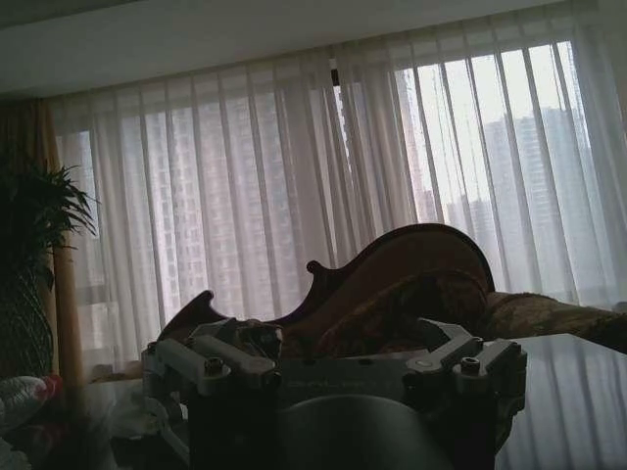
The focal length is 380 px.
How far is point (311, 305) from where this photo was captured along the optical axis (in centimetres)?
179.8

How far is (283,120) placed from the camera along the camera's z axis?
247.9cm

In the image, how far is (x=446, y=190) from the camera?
2.366m

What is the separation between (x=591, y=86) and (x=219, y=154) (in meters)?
2.339

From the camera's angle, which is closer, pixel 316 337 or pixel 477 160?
pixel 316 337

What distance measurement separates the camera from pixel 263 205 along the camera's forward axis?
2.452 meters

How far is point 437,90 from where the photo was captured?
2.418 meters

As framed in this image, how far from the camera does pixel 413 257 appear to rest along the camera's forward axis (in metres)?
1.714

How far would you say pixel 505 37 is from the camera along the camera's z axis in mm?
2393

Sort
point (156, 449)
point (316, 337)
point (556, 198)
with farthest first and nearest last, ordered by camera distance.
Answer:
point (556, 198), point (316, 337), point (156, 449)

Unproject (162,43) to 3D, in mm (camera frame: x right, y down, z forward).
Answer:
(-792, -1040, 2034)

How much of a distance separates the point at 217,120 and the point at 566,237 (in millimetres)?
2287

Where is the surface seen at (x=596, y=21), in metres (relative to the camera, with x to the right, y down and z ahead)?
(1.745, -1.323, 2.329)

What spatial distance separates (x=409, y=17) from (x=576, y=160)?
51.79 inches

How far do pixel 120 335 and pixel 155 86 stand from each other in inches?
66.17

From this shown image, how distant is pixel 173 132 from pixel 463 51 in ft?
6.392

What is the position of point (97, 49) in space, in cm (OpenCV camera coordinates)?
(-112.1, -99.3, 200.0)

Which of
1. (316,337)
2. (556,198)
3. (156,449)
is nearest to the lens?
(156,449)

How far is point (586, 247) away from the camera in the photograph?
225.4 centimetres

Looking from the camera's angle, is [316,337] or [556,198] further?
[556,198]

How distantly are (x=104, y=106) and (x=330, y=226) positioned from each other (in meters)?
1.768

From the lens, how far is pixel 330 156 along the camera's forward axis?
2.438 m
